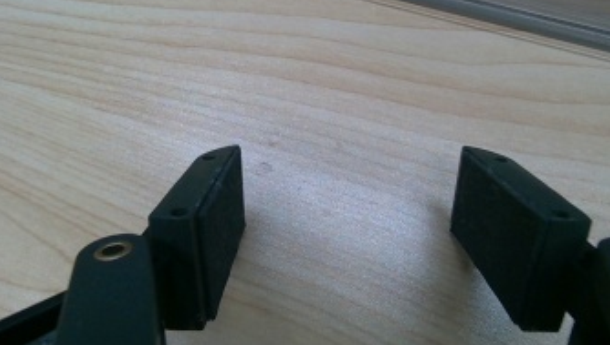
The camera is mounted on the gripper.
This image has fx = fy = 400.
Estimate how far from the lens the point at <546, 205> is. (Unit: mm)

approx. 67 mm

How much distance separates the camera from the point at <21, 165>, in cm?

approx. 12.1 cm

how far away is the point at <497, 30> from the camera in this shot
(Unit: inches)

approx. 5.6 in

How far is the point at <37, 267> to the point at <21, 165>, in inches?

approx. 1.3 in

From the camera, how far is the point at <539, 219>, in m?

approx. 0.065 m

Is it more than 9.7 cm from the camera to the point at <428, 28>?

yes

